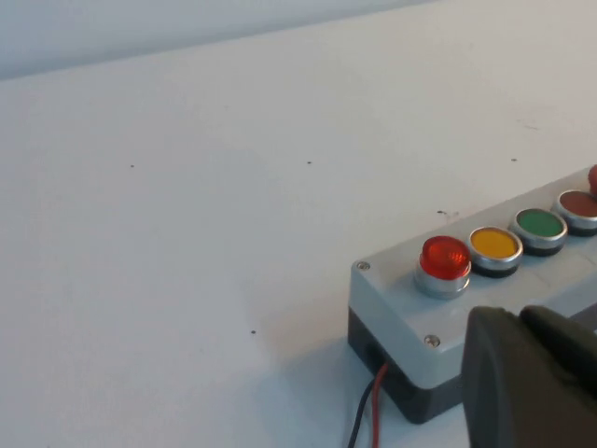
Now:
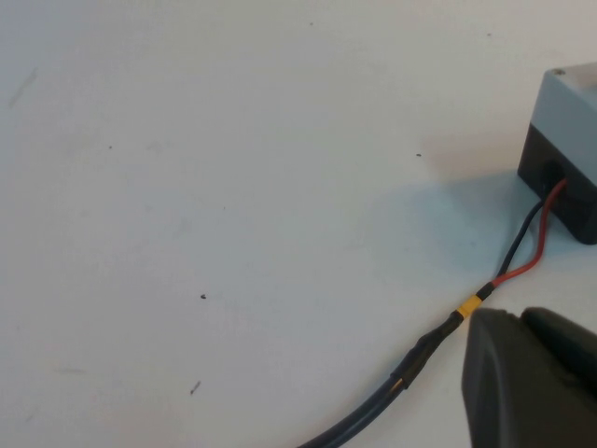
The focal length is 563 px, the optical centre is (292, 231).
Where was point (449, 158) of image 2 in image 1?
[283, 328]
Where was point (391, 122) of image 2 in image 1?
[224, 289]
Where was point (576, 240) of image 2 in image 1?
[406, 420]
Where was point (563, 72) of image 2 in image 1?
[368, 265]
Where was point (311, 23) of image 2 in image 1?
[134, 166]
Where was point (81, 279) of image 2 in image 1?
out of view
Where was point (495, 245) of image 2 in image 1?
[334, 441]
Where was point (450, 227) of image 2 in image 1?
[289, 424]
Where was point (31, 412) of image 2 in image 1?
out of view
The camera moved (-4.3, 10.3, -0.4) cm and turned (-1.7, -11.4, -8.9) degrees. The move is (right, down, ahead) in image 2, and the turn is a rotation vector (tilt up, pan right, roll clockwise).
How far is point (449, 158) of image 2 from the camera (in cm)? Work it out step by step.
In image 1: (283, 328)
Lens distortion: small
Without the rotation = (283, 328) rotated by (1.7, 11.4, 8.9) degrees = (382, 318)
Parallax in y = 318 − 158 = 160 px
Pixels from centre = 318 − 231 = 87 px
Depth = (focal length × move down − pixels from centre × move ahead) / parallax = (563 × 10.3 − 87 × (-0.4)) / 160 = (5798.9 − (-34.8)) / 160 = 5833.7 / 160 = 36.5 cm
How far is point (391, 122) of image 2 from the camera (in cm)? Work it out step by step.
In image 1: (224, 289)
Lens distortion: small
Without the rotation = (224, 289) rotated by (1.7, 11.4, 8.9) degrees = (329, 269)
Parallax in y = 269 − 122 = 147 px
Pixels from centre = 269 − 231 = 38 px
Depth = (focal length × move down − pixels from centre × move ahead) / parallax = (563 × 10.3 − 38 × (-0.4)) / 147 = (5798.9 − (-15.2)) / 147 = 5814.1 / 147 = 39.6 cm
